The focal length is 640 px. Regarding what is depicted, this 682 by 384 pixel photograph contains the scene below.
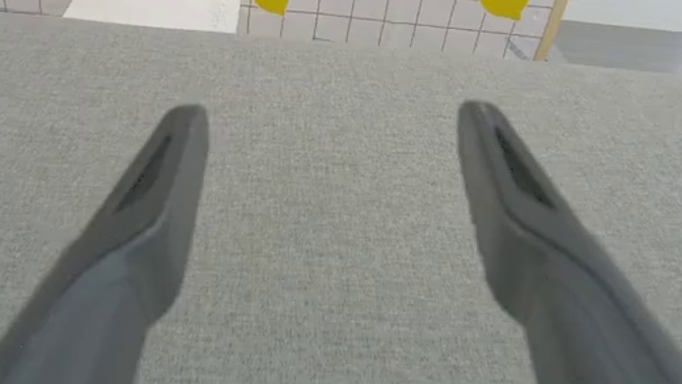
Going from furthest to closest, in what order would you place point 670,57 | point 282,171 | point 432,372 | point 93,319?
point 670,57, point 282,171, point 432,372, point 93,319

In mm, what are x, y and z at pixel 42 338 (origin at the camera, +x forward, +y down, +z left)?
(69, 15, 31)

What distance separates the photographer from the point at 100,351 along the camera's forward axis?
7.3 centimetres

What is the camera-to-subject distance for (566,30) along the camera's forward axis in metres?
1.16

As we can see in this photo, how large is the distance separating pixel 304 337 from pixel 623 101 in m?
0.26

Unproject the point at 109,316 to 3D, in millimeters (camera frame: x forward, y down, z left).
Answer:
(76, 14, 27)

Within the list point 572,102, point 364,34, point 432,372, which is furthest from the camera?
point 364,34

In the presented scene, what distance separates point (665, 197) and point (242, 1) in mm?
689

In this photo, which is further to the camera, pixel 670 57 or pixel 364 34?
pixel 670 57

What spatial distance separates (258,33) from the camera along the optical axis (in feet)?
2.96

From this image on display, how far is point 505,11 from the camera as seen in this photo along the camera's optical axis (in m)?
0.92

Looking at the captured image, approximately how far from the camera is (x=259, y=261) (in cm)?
24.5

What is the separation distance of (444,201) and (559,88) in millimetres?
151

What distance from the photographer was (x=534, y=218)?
0.09m

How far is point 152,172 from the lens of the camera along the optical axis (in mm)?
95

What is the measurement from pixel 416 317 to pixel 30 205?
15.4cm

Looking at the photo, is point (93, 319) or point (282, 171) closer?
point (93, 319)

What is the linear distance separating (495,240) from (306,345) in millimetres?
140

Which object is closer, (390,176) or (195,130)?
(195,130)

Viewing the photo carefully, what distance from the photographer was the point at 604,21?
1147 millimetres

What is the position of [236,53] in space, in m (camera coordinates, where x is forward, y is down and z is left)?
(0.364, -0.081, 0.061)

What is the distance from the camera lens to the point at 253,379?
210 mm

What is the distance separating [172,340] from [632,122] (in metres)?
0.28
